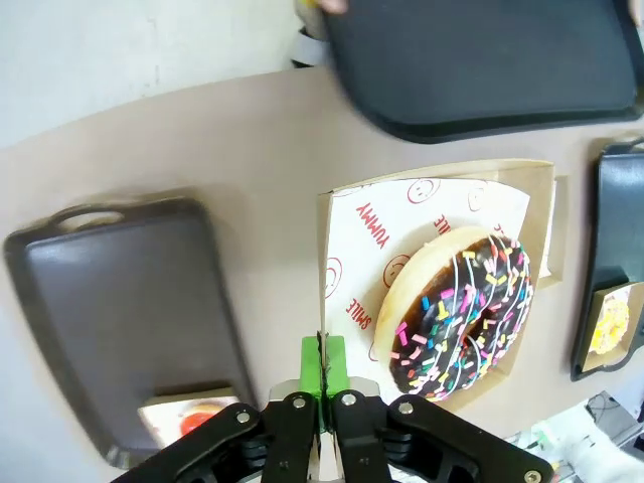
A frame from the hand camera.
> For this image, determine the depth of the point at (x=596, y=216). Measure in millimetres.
405 millimetres
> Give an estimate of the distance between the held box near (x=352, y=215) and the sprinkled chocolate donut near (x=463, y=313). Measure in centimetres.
6.5 centimetres
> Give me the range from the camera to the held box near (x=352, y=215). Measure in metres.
0.134 metres
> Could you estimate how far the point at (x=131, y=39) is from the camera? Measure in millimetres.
996 millimetres
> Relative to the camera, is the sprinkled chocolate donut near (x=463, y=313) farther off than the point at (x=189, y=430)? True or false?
False
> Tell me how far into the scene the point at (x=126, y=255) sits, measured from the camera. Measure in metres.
0.360 metres
